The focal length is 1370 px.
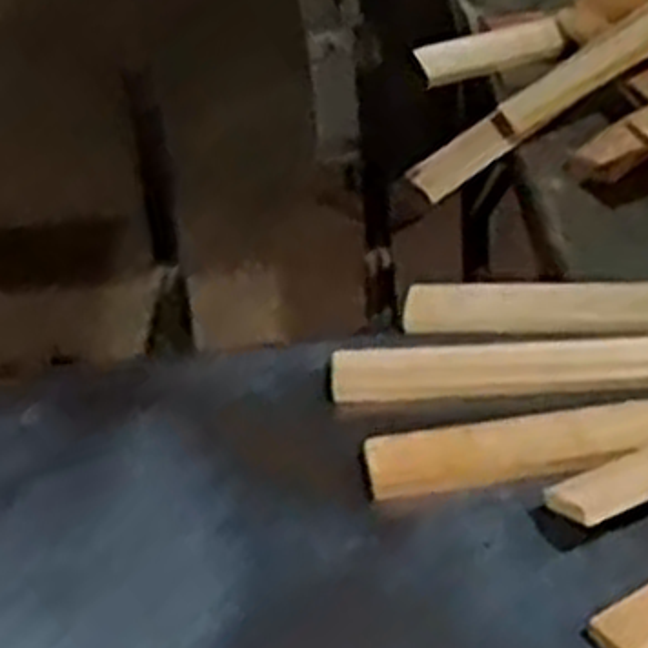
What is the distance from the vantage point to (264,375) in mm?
1153

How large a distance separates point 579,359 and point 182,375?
13.14 inches

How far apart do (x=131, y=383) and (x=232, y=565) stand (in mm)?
258

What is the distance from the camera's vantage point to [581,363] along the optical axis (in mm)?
1142

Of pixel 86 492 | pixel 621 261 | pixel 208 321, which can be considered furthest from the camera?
pixel 208 321

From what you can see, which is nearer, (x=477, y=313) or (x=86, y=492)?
(x=86, y=492)

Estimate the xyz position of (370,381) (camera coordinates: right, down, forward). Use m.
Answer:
(0.038, 0.047, 1.134)

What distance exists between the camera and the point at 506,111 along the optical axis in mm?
1482

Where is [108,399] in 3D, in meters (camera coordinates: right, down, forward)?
(-0.186, 0.065, 1.181)

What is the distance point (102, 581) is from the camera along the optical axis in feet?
3.257

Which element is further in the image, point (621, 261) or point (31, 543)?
point (621, 261)

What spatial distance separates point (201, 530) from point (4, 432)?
0.234 meters

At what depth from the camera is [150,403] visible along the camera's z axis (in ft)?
3.788

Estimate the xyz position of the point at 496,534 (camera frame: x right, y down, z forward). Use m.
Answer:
(0.123, 0.151, 0.991)

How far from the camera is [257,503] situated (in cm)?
105.3

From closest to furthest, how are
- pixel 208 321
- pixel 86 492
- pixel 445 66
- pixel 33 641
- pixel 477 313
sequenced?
pixel 33 641, pixel 86 492, pixel 477 313, pixel 445 66, pixel 208 321

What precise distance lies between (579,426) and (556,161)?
51.7cm

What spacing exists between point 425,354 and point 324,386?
89 mm

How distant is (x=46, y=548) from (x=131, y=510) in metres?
0.071

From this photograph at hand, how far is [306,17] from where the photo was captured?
2843 millimetres

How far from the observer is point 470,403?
3.659 ft

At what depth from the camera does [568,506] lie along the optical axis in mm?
970

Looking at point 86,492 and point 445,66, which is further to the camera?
point 445,66
